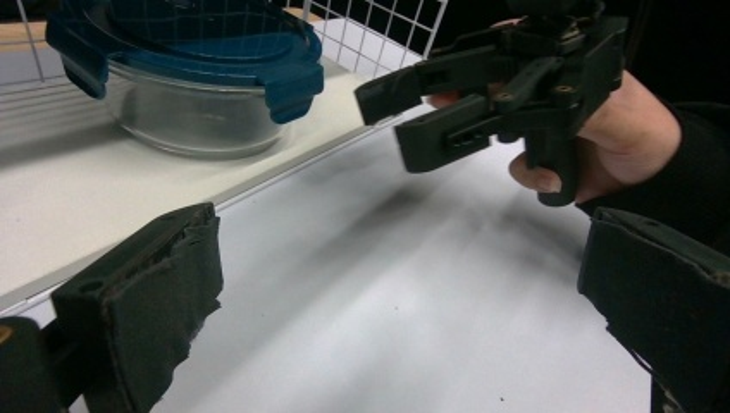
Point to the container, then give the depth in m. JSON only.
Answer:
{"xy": [193, 73], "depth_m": 0.200}

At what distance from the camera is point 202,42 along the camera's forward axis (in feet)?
0.718

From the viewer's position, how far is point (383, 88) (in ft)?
0.745

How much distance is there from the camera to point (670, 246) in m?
0.069

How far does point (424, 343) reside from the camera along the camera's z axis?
20.6cm

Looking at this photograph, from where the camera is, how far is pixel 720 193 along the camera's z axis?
24.0cm

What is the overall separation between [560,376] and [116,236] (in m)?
0.253

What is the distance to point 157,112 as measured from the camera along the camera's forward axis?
0.709 ft

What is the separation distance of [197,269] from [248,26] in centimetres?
21.6

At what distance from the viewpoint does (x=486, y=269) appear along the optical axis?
10.35 inches

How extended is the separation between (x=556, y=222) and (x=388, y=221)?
0.538 feet

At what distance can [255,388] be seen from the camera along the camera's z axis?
0.166 metres

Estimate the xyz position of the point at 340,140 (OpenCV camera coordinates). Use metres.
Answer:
(-0.021, -0.057, 0.317)

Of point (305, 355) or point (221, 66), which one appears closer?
point (305, 355)

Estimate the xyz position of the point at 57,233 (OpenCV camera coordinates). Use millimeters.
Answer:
(-148, 13, 179)

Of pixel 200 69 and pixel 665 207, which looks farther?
pixel 665 207

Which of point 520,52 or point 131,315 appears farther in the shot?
point 520,52

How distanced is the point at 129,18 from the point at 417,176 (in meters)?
0.227
